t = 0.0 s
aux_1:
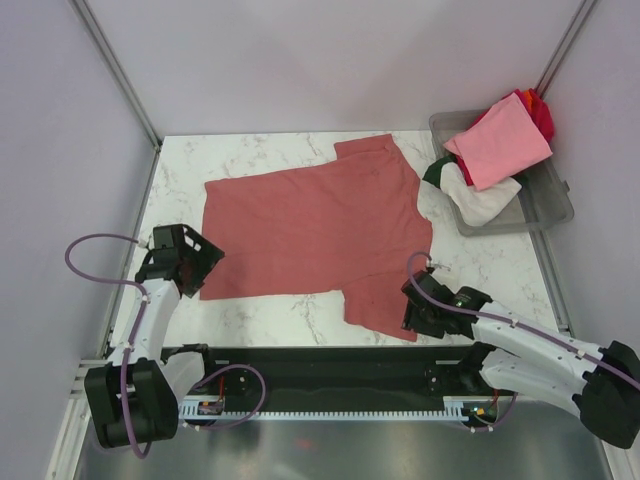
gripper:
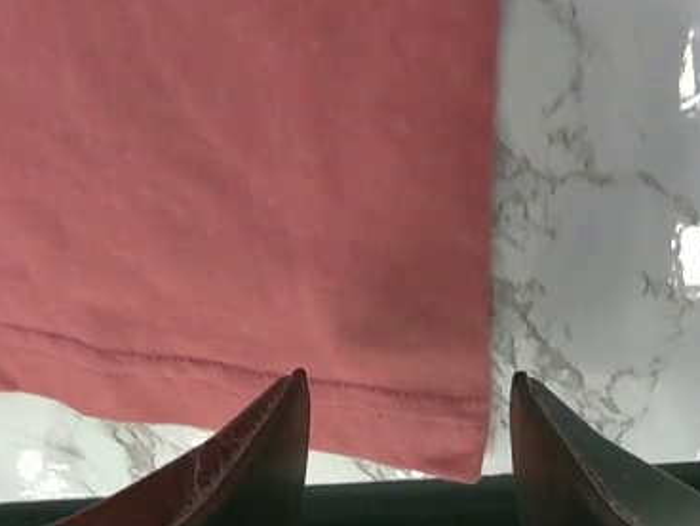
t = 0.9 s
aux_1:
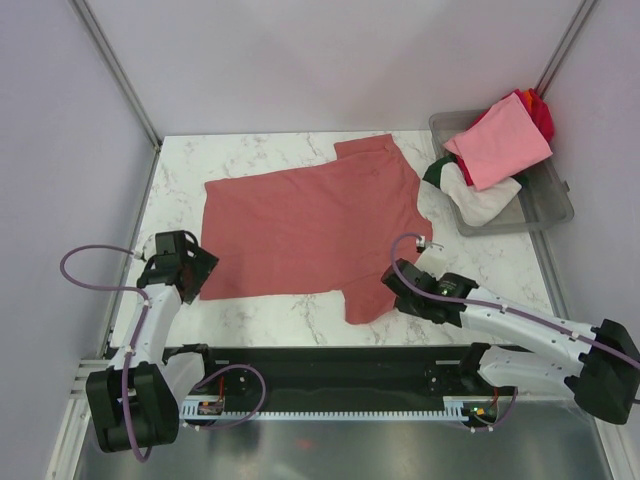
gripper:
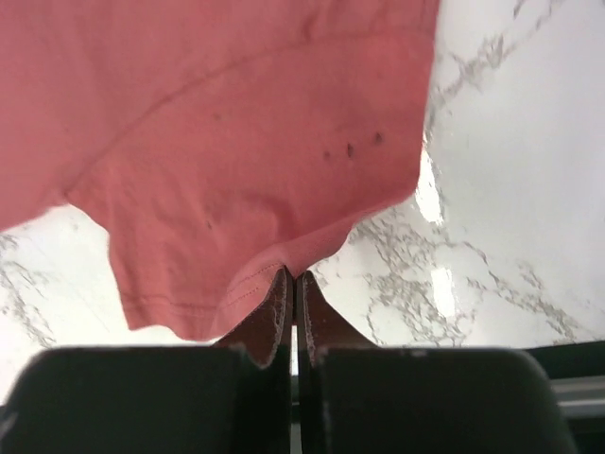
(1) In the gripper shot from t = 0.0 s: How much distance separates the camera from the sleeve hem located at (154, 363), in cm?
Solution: about 18.1 cm
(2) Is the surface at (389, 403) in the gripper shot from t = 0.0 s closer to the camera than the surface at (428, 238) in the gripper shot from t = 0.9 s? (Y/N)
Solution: Y
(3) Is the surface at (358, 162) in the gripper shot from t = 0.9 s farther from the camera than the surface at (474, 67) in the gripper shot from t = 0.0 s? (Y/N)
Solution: Y
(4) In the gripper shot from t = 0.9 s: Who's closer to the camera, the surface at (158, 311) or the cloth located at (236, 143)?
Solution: the cloth located at (236, 143)
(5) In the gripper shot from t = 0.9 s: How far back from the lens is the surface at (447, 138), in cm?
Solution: about 18.7 cm
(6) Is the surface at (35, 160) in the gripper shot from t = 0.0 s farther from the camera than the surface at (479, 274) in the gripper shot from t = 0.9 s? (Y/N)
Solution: N
